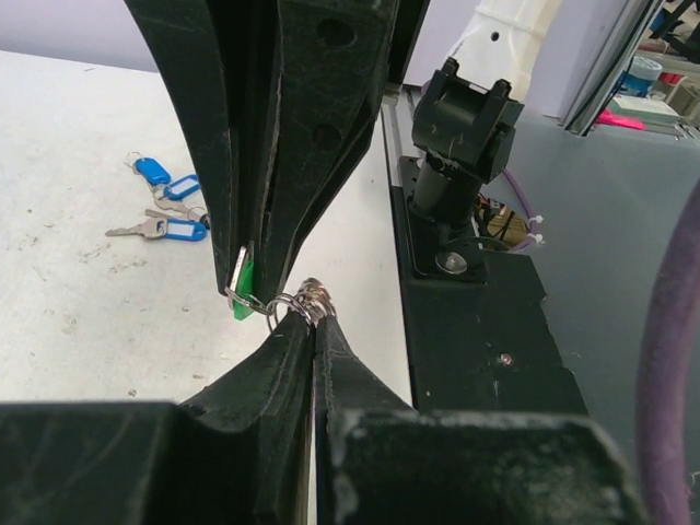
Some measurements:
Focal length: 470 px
The spot at (326, 164) or the spot at (346, 384): which one is farther away from the camera?
I'd go with the spot at (326, 164).

Find out if the spot at (71, 45) is farther than 30 cm from the camera
Yes.

hey which is further back, the spot at (469, 405) or the spot at (556, 282)
The spot at (556, 282) is more distant.

Which has the lower depth value, the spot at (171, 368) or the spot at (482, 483)?
The spot at (482, 483), it seems.

